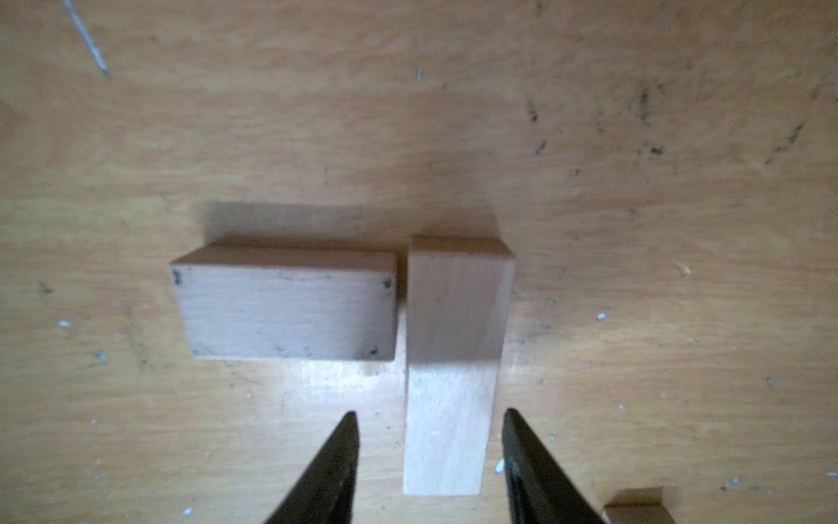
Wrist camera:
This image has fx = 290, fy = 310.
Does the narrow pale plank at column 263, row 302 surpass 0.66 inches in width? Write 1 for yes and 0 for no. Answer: 1
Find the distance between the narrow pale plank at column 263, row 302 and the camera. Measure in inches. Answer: About 3.2 inches
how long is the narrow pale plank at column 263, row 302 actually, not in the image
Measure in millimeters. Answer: About 60 millimeters
